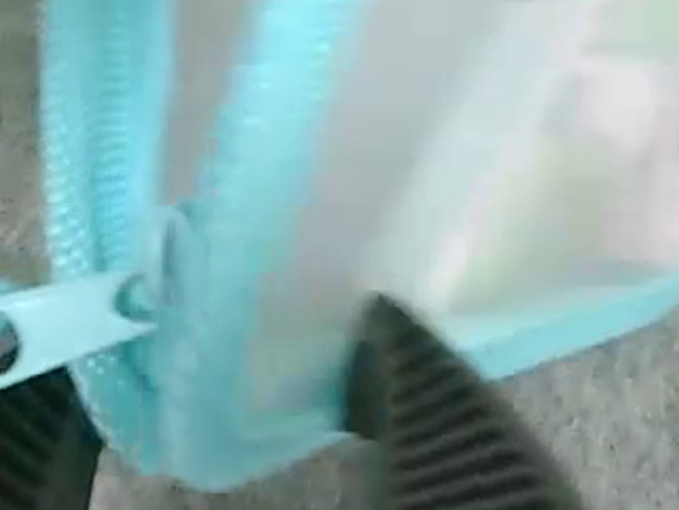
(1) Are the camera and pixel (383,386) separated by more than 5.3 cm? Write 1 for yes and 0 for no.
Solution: 1
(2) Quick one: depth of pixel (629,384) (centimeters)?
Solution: 26.7 cm
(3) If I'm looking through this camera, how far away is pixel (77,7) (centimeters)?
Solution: 12.2 cm
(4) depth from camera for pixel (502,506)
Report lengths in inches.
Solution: 3.8 in
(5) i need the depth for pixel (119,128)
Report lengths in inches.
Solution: 4.8 in
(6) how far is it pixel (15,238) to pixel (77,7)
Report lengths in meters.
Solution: 0.075 m
